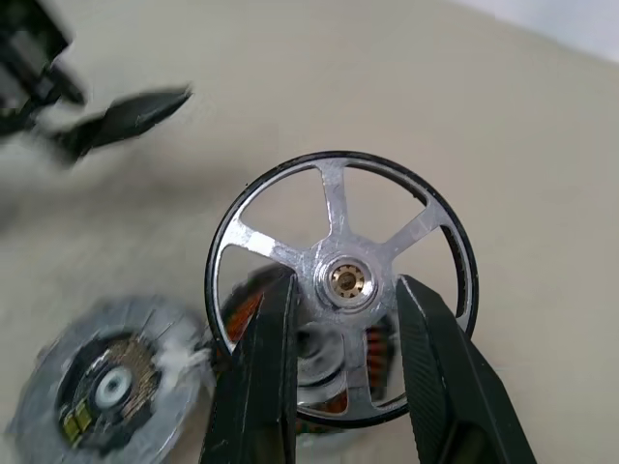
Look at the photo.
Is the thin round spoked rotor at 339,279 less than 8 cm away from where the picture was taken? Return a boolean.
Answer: False
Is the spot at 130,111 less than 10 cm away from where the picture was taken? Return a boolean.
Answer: False
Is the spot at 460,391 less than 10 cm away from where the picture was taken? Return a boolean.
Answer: True
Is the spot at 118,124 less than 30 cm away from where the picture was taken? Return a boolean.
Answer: True
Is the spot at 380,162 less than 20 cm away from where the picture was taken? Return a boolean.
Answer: True
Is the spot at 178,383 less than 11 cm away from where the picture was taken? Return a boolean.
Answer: False
